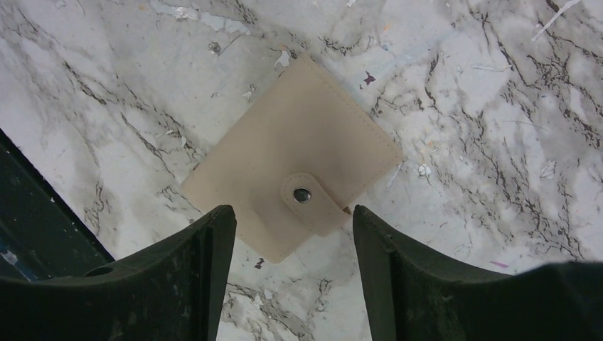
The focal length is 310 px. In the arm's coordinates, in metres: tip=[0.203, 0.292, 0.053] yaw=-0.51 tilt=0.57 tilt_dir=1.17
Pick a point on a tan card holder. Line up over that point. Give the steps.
Tan card holder: at (304, 147)
Spot straight below the gripper: (296, 197)
Gap right in the picture ≈ 0.005 m
Gap up in the picture ≈ 0.027 m
Picture right, in the arm's axes = (cos(yaw), sin(yaw)) = (cos(-0.51), sin(-0.51)) = (0.873, -0.488)
Picture up, in the arm's axes = (-sin(yaw), cos(yaw)) = (0.488, 0.873)
Move = gap right × picture right + gap up × picture up = 0.005 × (0.873, -0.488) + 0.027 × (0.488, 0.873) = (0.018, 0.021) m
Goal = tip + move = (0.203, 0.292) + (0.018, 0.021) = (0.221, 0.313) m
Distance to move = √(0.018² + 0.021²) = 0.028 m
Lined up before moving (within 0.02 m)? 0.028 ≥ 0.02, so no
